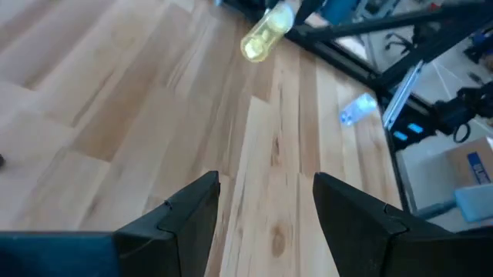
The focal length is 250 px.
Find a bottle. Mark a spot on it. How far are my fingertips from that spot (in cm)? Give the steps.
Where the fingertips would meet: pixel (271, 184), depth ≈ 11.0 cm
Bottle: pixel (362, 106), depth ≈ 43.1 cm
Forward = object depth - fingertip depth = 43.1 - 11.0 = 32.1 cm
Right of the fingertips ≈ 18.8 cm
Down from the fingertips ≈ -7.8 cm
Total distance = √(forward² + right² + down²) = √(32.1² + 18.8² + (-7.8)²) = 38.0 cm
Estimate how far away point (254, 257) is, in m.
0.266
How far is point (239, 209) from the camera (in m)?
0.283
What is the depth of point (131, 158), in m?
0.252
